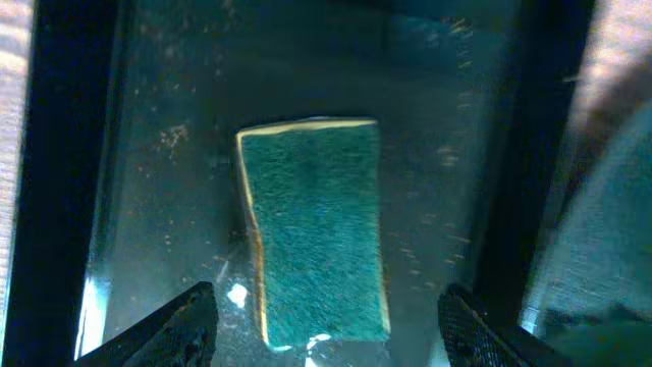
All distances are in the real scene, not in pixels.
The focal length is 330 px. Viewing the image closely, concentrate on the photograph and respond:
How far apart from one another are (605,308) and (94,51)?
0.888 feet

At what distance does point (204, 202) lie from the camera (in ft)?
0.488

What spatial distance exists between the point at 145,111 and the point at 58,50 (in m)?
0.037

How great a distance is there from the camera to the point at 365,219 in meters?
0.130

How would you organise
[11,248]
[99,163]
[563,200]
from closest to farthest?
[11,248] → [99,163] → [563,200]

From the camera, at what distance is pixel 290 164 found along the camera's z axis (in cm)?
12.4

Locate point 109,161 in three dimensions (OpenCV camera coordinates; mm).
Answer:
(-95, -10, 142)

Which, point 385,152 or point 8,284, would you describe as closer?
point 8,284

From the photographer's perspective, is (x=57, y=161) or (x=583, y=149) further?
(x=583, y=149)

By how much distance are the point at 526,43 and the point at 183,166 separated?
0.546 feet

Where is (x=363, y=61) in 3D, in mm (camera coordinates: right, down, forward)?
(16, -56, 150)

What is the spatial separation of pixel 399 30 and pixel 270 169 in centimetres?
8.9

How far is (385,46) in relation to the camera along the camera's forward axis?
15.1 centimetres

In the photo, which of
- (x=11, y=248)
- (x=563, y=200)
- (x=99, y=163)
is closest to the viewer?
(x=11, y=248)

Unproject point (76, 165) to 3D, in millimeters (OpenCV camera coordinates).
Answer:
(-97, -7, 127)

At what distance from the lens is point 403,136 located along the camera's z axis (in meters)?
0.156

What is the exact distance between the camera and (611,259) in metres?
0.174

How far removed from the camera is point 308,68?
0.148 m

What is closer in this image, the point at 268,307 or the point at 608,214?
the point at 268,307

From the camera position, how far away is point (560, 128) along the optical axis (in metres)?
0.125

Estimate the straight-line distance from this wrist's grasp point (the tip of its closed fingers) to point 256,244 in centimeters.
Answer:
4.3

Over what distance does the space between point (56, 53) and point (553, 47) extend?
186 mm

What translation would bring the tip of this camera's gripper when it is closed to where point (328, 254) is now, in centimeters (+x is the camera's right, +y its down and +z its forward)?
(0.1, -0.6, 3.4)

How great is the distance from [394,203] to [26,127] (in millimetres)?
140

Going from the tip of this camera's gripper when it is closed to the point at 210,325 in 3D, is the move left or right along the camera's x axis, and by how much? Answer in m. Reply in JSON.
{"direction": "left", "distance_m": 0.034}

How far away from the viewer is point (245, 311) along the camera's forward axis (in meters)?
0.155

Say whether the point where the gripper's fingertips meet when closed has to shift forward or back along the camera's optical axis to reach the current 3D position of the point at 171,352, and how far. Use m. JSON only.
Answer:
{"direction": "back", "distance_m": 0.021}
